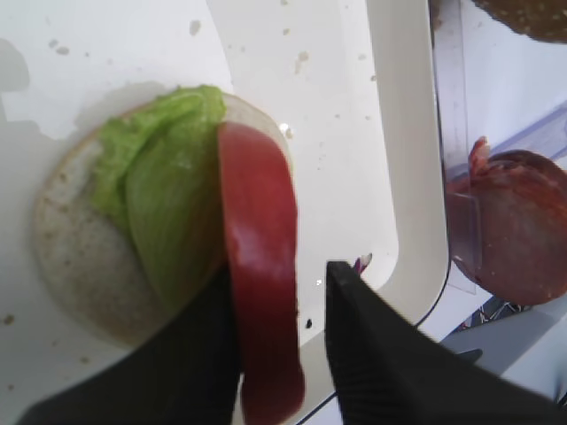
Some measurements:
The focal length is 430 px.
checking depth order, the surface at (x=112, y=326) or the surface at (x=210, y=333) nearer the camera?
The surface at (x=210, y=333), I think.

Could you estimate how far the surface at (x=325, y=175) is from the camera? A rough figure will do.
Depth: 0.19 m.

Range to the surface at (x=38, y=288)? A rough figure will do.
I'd estimate 0.13 m.

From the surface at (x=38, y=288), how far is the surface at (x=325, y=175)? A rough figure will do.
It comes to 0.11 m.

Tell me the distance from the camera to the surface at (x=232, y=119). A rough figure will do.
It's 0.14 m away.

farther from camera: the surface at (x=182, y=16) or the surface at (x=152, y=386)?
The surface at (x=182, y=16) sits farther back.

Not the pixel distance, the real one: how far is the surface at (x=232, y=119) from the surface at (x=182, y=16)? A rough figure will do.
Roughly 0.04 m.

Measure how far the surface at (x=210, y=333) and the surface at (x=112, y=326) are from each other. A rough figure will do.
That's roughly 0.07 m.

